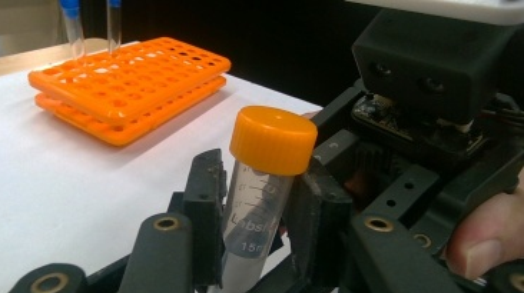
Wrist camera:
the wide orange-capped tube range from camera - 3 inches.
